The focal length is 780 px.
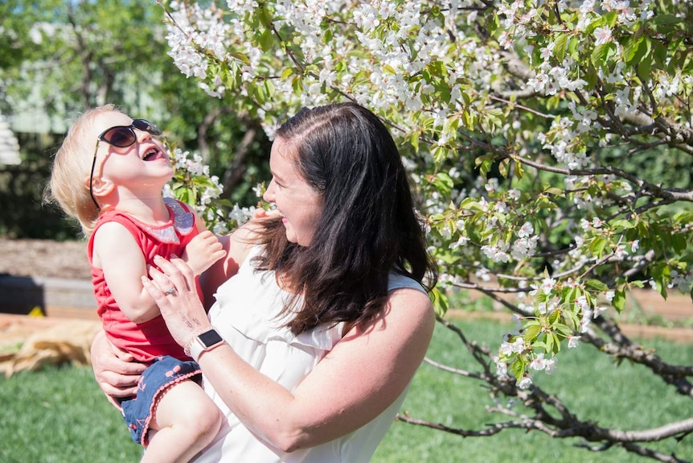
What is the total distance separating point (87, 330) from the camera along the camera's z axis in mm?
6535

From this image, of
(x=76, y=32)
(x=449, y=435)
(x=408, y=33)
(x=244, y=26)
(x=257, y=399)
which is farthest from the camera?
(x=76, y=32)

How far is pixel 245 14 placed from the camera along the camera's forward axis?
2.54 meters

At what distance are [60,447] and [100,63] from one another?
23.6 feet

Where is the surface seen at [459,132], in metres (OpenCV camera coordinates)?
(0.36, -0.31, 2.47)

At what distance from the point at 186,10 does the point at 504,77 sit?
53.5 inches

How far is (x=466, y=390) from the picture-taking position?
20.0 feet

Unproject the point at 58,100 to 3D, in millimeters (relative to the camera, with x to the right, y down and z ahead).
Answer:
(-4545, -2066, 12344)

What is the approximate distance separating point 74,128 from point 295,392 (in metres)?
1.07

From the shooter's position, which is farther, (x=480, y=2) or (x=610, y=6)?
(x=480, y=2)

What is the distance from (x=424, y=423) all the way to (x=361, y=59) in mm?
1481

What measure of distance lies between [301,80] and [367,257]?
99 cm

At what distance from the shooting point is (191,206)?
8.70 feet

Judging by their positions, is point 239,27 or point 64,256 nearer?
point 239,27

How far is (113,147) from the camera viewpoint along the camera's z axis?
2139 millimetres

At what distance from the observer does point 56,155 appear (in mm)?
2309

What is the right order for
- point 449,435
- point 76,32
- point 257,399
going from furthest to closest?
point 76,32, point 449,435, point 257,399

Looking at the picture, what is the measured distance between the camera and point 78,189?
2.22 m

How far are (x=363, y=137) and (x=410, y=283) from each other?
1.22 feet

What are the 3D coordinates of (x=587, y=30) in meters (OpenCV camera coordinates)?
(0.60, -0.50, 1.94)

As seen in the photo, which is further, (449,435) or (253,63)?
(449,435)

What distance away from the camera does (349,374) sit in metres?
1.74

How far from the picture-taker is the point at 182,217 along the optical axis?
7.57 feet
